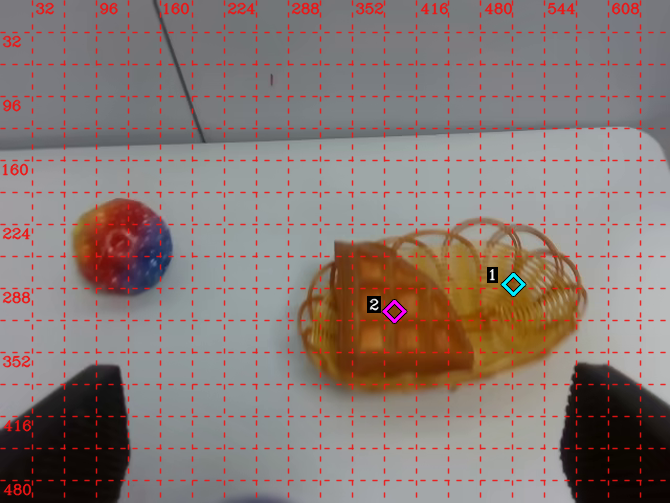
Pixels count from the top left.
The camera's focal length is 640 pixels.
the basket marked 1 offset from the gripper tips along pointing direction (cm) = 29
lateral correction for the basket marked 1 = right
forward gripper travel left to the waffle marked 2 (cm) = 23
